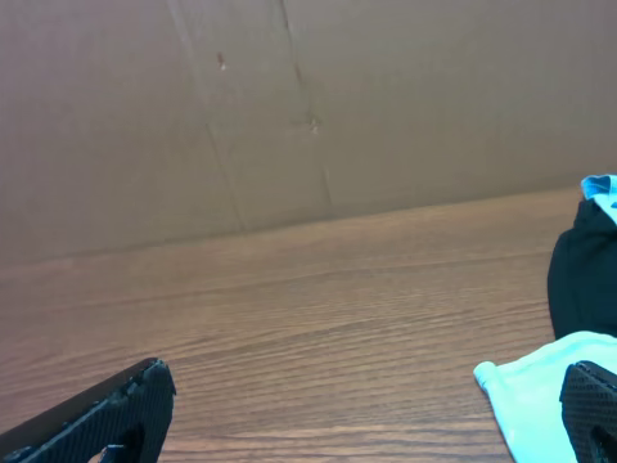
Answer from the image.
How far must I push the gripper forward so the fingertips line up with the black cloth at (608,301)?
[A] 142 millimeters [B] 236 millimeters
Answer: [B] 236 millimeters
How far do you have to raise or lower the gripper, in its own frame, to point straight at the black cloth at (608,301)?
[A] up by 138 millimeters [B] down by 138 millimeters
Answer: [B] down by 138 millimeters
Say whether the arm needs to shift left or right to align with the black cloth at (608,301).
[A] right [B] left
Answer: [A] right
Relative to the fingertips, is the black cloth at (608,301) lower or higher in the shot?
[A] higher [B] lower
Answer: [A] higher
